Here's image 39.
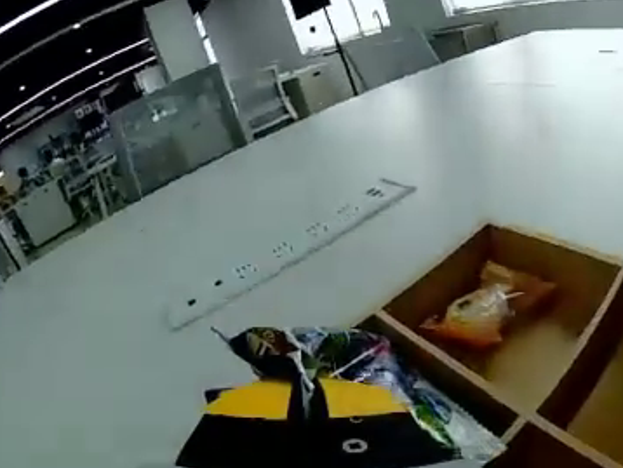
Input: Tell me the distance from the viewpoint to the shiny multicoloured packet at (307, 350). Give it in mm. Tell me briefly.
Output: Maybe 117mm.
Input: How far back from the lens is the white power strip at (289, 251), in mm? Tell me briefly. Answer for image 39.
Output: Roughly 364mm from the viewpoint.
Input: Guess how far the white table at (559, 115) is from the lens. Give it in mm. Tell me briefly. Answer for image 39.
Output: The white table at (559, 115) sits about 422mm away.
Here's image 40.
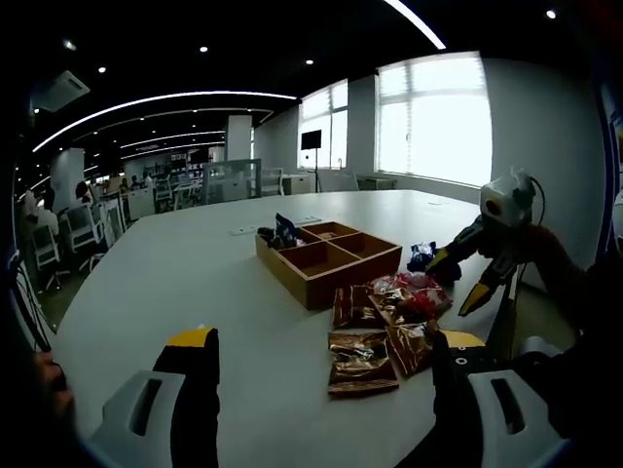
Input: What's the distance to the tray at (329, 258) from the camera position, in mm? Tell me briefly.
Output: Roughly 371mm from the viewpoint.
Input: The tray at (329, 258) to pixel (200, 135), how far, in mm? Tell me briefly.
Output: I get 6706mm.
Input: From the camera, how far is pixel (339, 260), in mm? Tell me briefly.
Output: Maybe 348mm.
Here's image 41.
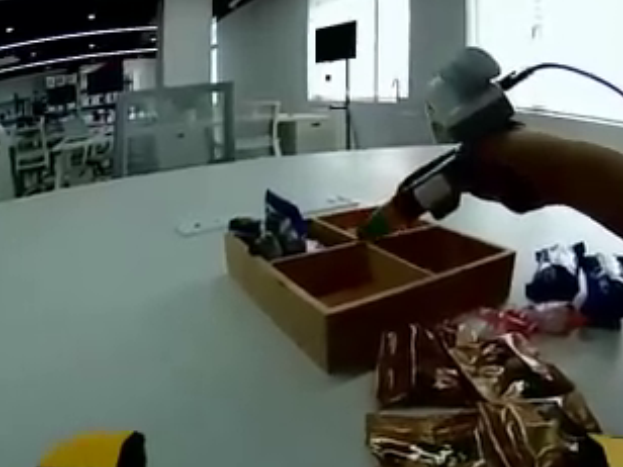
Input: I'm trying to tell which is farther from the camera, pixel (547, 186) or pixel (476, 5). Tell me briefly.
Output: pixel (476, 5)
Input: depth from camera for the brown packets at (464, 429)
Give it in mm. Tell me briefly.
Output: I'd say 199mm.
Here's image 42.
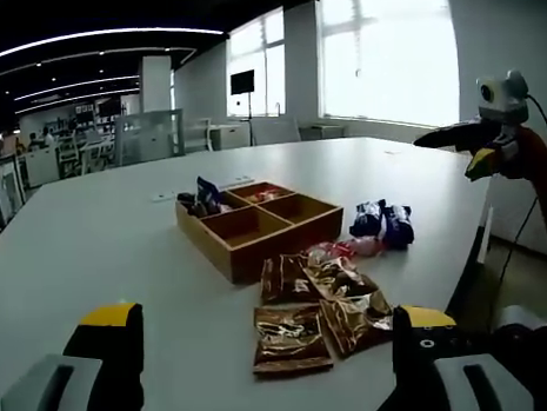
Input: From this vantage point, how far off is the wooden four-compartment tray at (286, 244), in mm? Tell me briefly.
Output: Close to 316mm.
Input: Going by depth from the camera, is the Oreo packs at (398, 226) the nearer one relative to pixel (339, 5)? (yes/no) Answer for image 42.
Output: Yes
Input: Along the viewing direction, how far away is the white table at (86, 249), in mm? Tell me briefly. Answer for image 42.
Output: Maybe 325mm.
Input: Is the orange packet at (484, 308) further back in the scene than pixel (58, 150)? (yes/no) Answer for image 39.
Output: No
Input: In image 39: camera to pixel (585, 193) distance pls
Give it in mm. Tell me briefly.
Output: The camera is 261mm from pixel (585, 193).
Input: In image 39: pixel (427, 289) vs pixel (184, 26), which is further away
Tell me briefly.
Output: Pixel (184, 26) is further.
